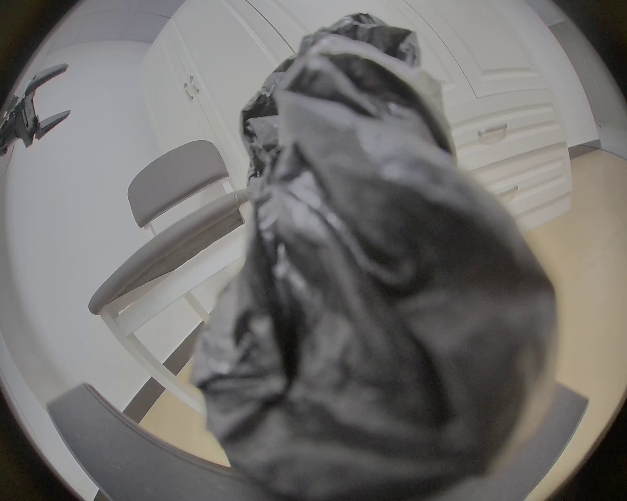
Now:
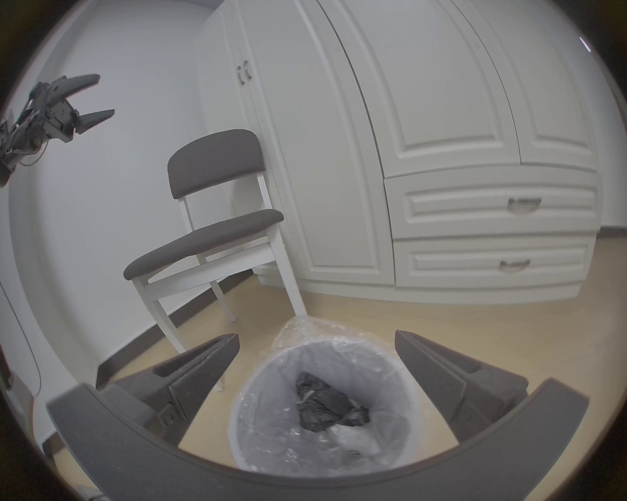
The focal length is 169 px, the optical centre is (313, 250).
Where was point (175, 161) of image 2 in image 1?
[135, 187]
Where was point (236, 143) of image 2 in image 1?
[194, 155]
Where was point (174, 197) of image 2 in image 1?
[139, 225]
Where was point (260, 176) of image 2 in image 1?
[225, 182]
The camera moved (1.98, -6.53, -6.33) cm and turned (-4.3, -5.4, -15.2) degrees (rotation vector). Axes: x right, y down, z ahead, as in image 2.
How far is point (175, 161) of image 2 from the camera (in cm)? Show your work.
Same point in image 1: (135, 187)
Lens distortion: too large to triangulate
Depth ≈ 49.6 cm
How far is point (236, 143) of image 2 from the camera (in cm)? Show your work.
Same point in image 1: (194, 155)
Lens distortion: too large to triangulate
Depth ≈ 54.6 cm
